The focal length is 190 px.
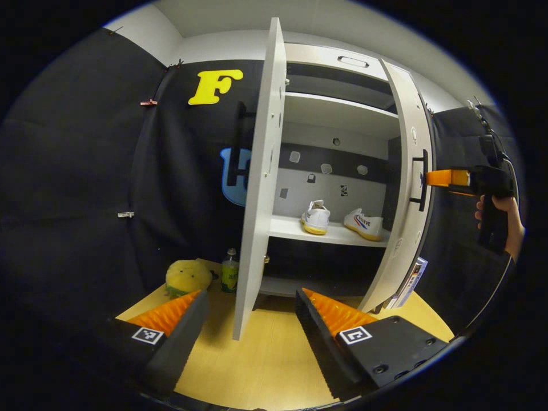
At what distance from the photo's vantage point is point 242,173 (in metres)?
0.79

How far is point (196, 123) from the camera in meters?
0.78

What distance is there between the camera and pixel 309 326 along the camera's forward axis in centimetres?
9.7

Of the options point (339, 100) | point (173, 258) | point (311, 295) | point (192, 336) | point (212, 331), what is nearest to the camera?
point (192, 336)

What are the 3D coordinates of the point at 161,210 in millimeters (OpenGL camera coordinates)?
(-579, -31, -813)

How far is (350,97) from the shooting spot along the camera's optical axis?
647 mm

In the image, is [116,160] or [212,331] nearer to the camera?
[212,331]

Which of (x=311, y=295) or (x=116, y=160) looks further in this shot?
(x=116, y=160)

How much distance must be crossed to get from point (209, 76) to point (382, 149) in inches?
39.92

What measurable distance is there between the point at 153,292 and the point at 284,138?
32.94 inches

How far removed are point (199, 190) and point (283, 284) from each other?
61.0cm

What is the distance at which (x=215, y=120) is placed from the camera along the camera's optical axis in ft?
2.55

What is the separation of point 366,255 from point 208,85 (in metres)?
1.27

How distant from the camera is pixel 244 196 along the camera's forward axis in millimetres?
804

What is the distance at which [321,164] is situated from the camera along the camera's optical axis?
28.33 inches

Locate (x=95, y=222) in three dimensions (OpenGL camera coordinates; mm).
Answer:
(-760, -82, -493)

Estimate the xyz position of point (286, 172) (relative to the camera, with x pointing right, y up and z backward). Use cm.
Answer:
(5.4, 15.4, -73.1)

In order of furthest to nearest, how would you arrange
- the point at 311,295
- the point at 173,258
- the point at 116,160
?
1. the point at 173,258
2. the point at 116,160
3. the point at 311,295

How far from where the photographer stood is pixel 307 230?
507 mm

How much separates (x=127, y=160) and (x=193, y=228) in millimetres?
541

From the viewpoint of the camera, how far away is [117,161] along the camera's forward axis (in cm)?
60.9

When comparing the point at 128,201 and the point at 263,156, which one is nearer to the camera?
the point at 263,156

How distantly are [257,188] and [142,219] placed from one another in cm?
88.2
